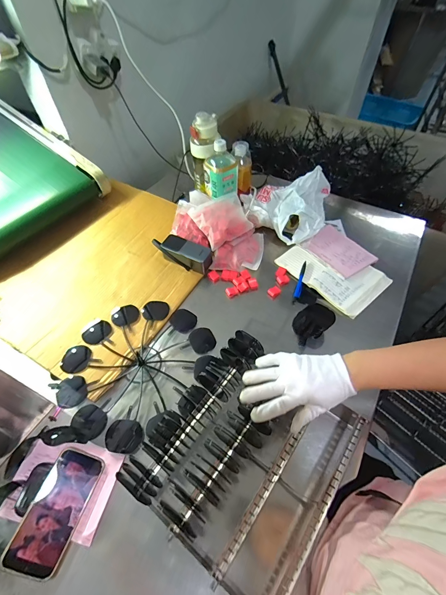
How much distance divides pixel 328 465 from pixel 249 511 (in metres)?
0.17

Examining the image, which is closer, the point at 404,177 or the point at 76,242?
the point at 76,242

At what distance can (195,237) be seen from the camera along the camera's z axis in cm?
77.6

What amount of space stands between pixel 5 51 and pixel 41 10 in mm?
141

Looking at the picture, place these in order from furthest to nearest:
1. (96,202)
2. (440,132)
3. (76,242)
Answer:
(440,132) > (96,202) > (76,242)

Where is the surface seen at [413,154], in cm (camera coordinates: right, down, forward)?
(94.0, -70.5, 141.9)

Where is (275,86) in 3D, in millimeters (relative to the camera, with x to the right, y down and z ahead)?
(339, -1373, 1874)

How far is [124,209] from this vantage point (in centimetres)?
87.3

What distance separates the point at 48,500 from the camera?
448mm

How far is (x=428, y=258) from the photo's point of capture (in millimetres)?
1049

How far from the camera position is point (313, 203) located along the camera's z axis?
782 millimetres

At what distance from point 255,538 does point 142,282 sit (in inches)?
30.82

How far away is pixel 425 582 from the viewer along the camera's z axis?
0.740ft

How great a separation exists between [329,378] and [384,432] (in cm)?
98.2

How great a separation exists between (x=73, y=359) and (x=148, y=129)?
0.88m

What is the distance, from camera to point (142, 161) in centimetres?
116.7

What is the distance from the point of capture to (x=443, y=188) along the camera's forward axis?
132.8 centimetres

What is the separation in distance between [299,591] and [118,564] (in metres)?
0.44

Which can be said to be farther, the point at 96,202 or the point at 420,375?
the point at 96,202

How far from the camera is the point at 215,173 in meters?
0.76

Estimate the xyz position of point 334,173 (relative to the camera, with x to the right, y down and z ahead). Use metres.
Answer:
(0.492, -0.544, 1.268)

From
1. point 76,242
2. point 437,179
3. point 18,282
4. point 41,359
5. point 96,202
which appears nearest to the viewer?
point 41,359

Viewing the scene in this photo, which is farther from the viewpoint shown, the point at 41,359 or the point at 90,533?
the point at 41,359
